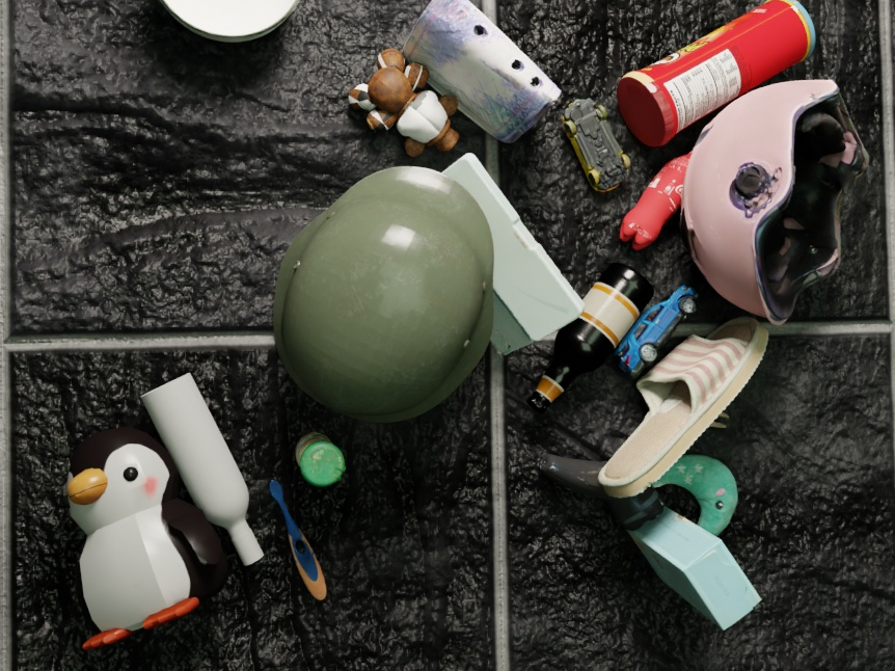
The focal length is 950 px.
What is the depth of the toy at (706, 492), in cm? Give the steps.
Edges: (670, 467), (730, 521)
Physical span ≈ 9.0 cm
Span in the image = sqrt((730 - 670)^2 + (521 - 467)^2) = 81 px
Depth = focal length * physical span / span in the image = 950 * 9.0 / 81 = 105.6 cm
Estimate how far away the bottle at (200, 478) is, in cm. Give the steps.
Edges: (165, 383), (257, 562)
Physical span ≈ 19.9 cm
Span in the image = sqrt((257 - 165)^2 + (562 - 383)^2) = 201 px
Depth = focal length * physical span / span in the image = 950 * 19.9 / 201 = 94.1 cm
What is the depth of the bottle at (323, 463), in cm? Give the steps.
Edges: (319, 432), (319, 487)
Physical span ≈ 5.3 cm
Span in the image = 487 - 432 = 55 px
Depth = focal length * physical span / span in the image = 950 * 5.3 / 55 = 91.5 cm
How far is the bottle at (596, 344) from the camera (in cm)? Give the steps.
Edges: (636, 271), (535, 409)
Physical span ≈ 18.5 cm
Span in the image = sqrt((636 - 535)^2 + (409 - 271)^2) = 171 px
Depth = focal length * physical span / span in the image = 950 * 18.5 / 171 = 102.8 cm
